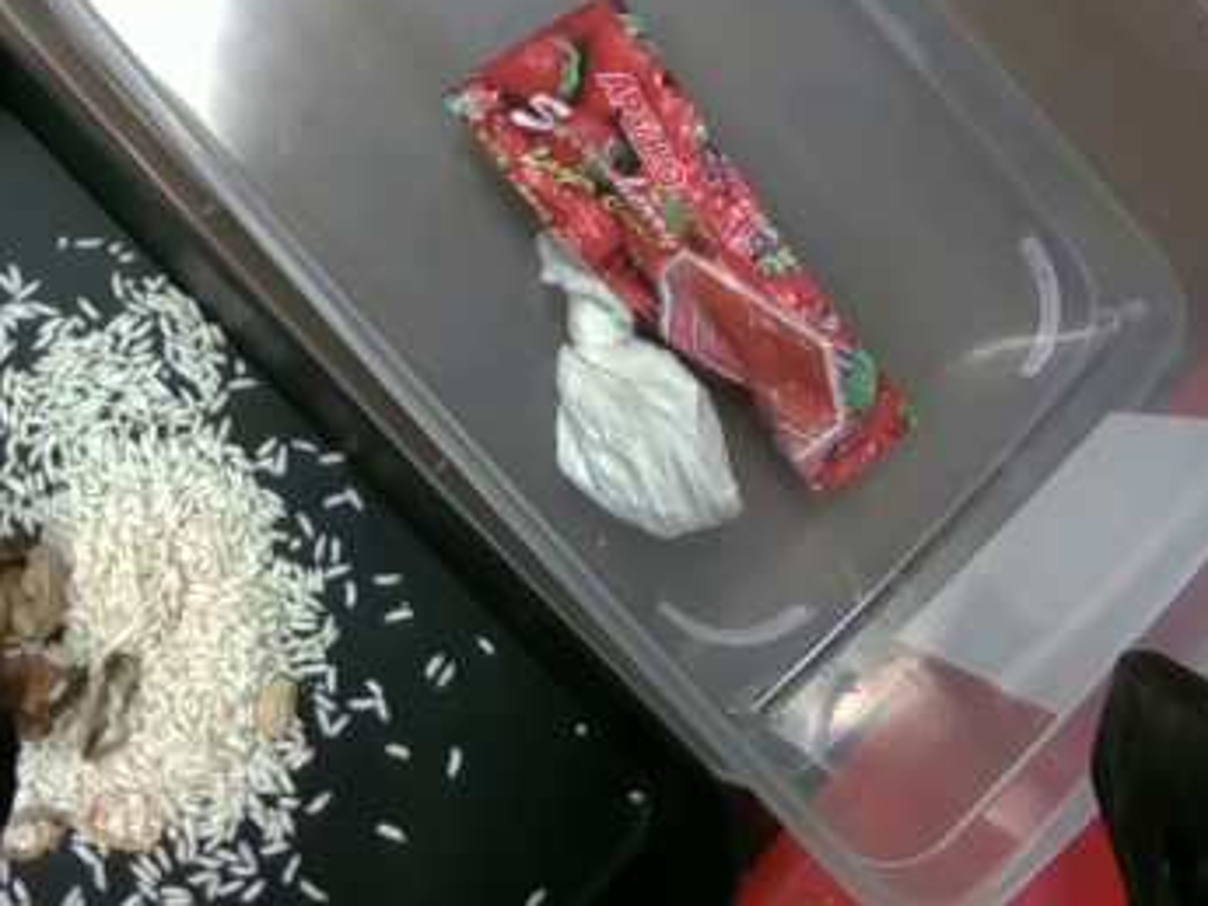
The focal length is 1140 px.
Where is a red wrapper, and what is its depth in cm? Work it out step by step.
Pixel: (579, 113)
Opposite edges: (526, 41), (865, 465)
Size in the image = √((865 - 526)² + (465 - 41)²) = 543 px
Actual size ≈ 13.4 cm
Depth = focal length · actual size / size in the image = 1140 · 13.4 / 543 = 28.1 cm
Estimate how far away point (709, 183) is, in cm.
28.5
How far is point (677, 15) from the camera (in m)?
0.309
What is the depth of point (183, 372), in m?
0.273
